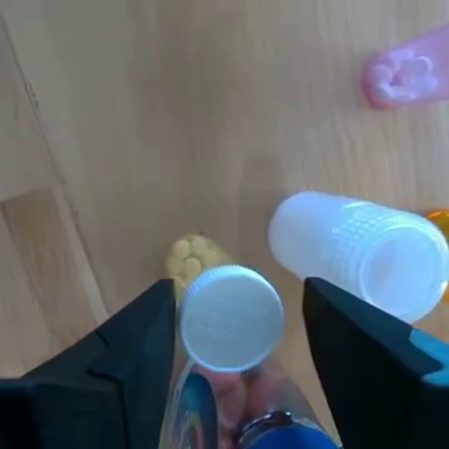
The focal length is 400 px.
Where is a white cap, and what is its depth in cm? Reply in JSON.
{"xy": [231, 307], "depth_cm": 9.3}
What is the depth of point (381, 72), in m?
0.16
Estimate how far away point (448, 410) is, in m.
0.05
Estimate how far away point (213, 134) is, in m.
0.15
